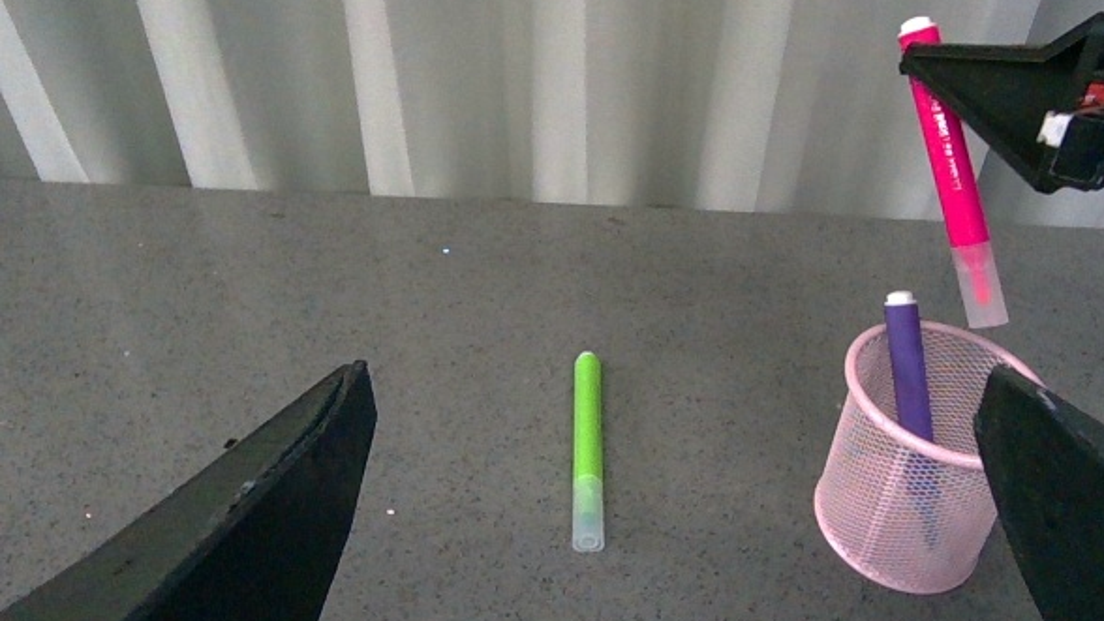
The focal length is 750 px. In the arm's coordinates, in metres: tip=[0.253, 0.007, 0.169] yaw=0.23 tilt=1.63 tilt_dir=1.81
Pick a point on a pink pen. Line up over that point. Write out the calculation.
Pink pen: pixel (941, 124)
Spot straight below the gripper: below the image
Offset right in the image ≈ 0.125 m
Offset up in the image ≈ 0.202 m
Image right, in the arm's axes = (cos(yaw), sin(yaw)) = (cos(0.23), sin(0.23)) = (0.974, 0.228)
Image up, in the arm's axes = (-sin(yaw), cos(yaw)) = (-0.228, 0.974)
Move = offset right × image right + offset up × image up = 0.125 × (0.974, 0.228) + 0.202 × (-0.228, 0.974) = (0.076, 0.225) m
Target = tip + move = (0.253, 0.007) + (0.076, 0.225) = (0.329, 0.232) m
Length of the move = √(0.076² + 0.225²) = 0.237 m
Lined up before the move (within 0.02 m)? 0.237 ≥ 0.02, so no
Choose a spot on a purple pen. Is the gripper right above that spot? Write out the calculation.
Purple pen: pixel (904, 325)
Spot straight below the gripper: below the image
Offset right in the image ≈ 0.136 m
Offset up in the image ≈ 0.214 m
Image right, in the arm's axes = (cos(yaw), sin(yaw)) = (cos(0.23), sin(0.23)) = (0.974, 0.228)
Image up, in the arm's axes = (-sin(yaw), cos(yaw)) = (-0.228, 0.974)
Move = offset right × image right + offset up × image up = 0.136 × (0.974, 0.228) + 0.214 × (-0.228, 0.974) = (0.084, 0.239) m
Target = tip + move = (0.253, 0.007) + (0.084, 0.239) = (0.337, 0.246) m
Length of the move = √(0.084² + 0.239²) = 0.253 m
Lined up (within 0.02 m)? 0.253 ≥ 0.02, so no
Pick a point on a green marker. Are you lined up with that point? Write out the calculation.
Green marker: pixel (586, 460)
Spot straight below the gripper: below the image
Offset right in the image ≈ -0.011 m
Offset up in the image ≈ 0.226 m
Image right, in the arm's axes = (cos(yaw), sin(yaw)) = (cos(0.23), sin(0.23)) = (0.974, 0.228)
Image up, in the arm's axes = (-sin(yaw), cos(yaw)) = (-0.228, 0.974)
Move = offset right × image right + offset up × image up = -0.011 × (0.974, 0.228) + 0.226 × (-0.228, 0.974) = (-0.062, 0.218) m
Target = tip + move = (0.253, 0.007) + (-0.062, 0.218) = (0.191, 0.225) m
Length of the move = √((-0.062)² + 0.218²) = 0.227 m
Lined up (within 0.02 m)? 0.227 ≥ 0.02, so no
